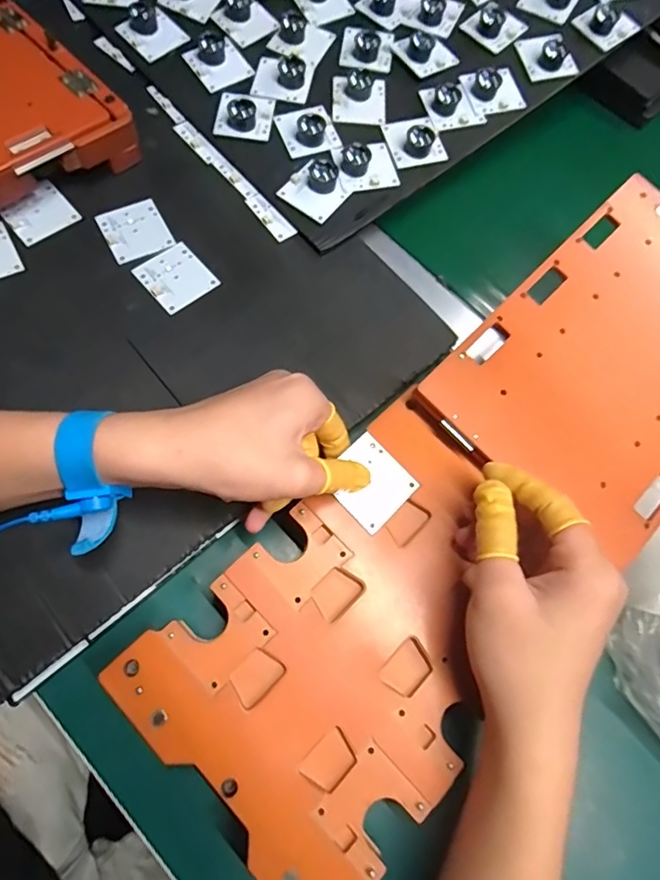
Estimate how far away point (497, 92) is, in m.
0.417
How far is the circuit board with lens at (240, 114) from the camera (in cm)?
40.5
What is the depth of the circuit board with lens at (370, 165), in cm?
39.5
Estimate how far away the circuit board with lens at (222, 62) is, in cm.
41.7
